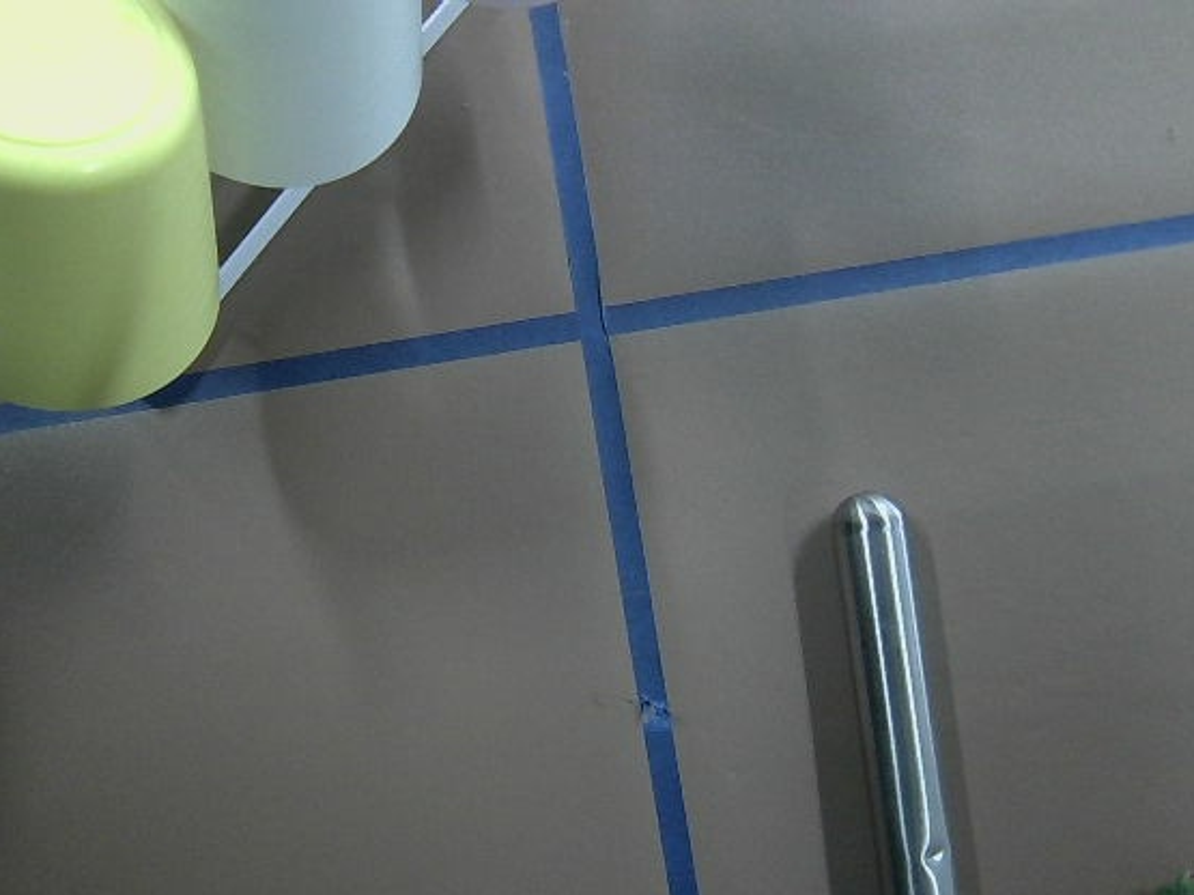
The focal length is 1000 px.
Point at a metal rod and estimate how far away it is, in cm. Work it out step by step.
Position in the image: (906, 754)
Endpoints: (869, 770), (940, 760)
Span in pixels = √((940 − 869)² + (770 − 760)²) = 72 px
Actual span ≈ 2.2 cm
Depth = focal length × actual span ÷ span in pixels = 1000 × 2.2 ÷ 72 = 30.6 cm
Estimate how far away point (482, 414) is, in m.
0.34
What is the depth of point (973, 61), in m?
0.34
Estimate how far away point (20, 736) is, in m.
0.34
